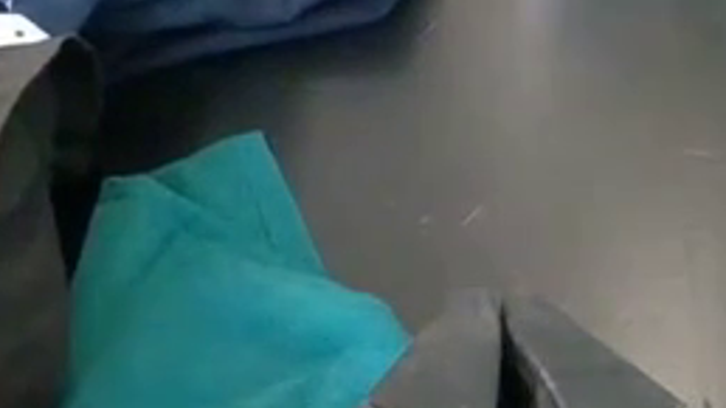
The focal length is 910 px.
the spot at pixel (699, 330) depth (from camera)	0.260 metres
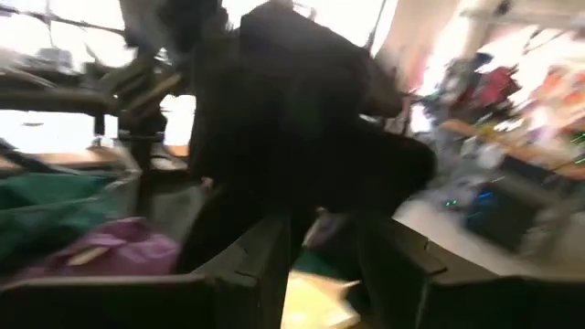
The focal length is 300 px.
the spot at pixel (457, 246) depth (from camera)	2.431 metres
